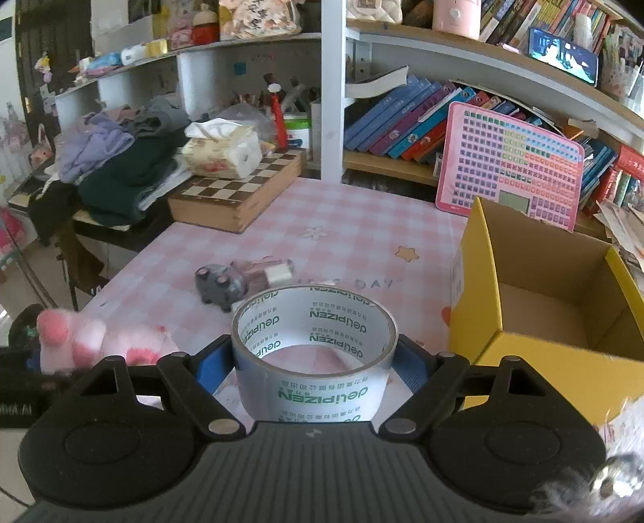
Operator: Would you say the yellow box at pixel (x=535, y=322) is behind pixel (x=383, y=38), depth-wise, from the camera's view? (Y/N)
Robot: N
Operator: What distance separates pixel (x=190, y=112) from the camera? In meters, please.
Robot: about 0.690 meters
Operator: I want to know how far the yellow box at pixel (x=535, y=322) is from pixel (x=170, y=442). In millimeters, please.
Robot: about 430 millimeters
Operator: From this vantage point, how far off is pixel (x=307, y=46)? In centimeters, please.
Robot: about 67.7 centimeters
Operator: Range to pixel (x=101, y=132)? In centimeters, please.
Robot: about 50.3 centimeters
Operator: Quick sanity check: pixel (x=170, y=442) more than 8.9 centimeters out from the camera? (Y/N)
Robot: N
